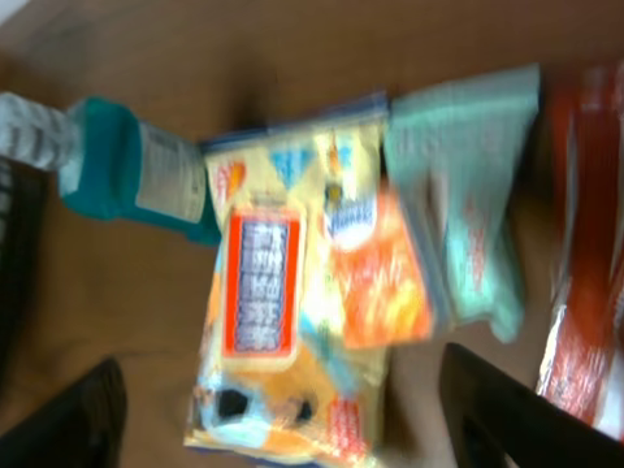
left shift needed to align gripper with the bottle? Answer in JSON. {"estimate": true}
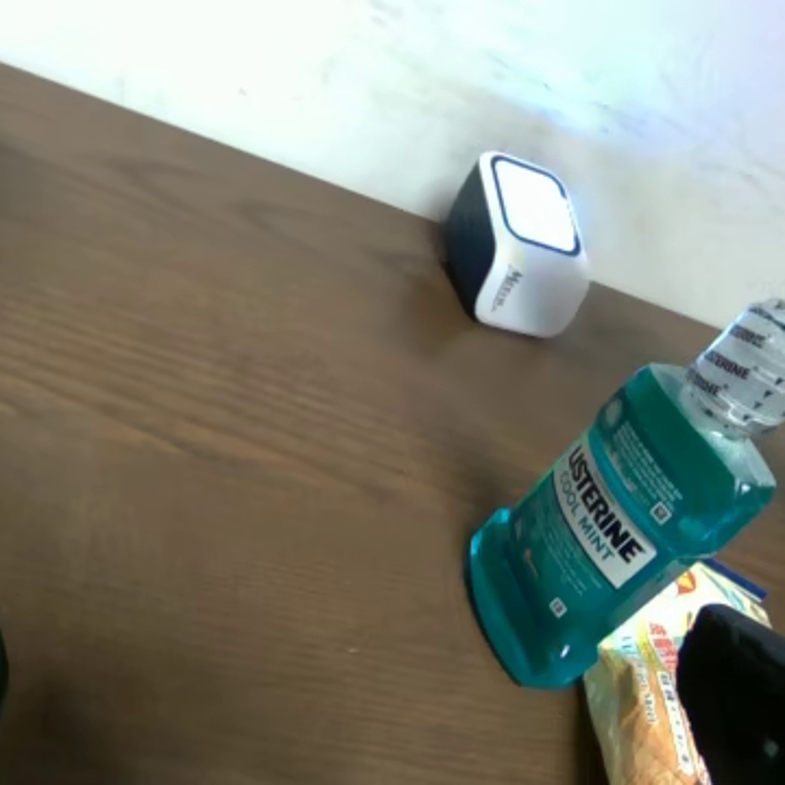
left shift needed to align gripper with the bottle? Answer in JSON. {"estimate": false}
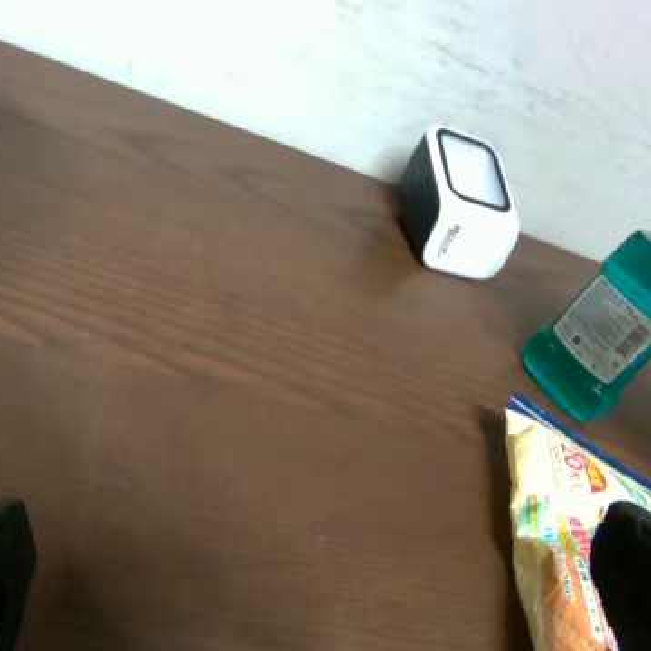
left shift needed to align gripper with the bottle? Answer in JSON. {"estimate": false}
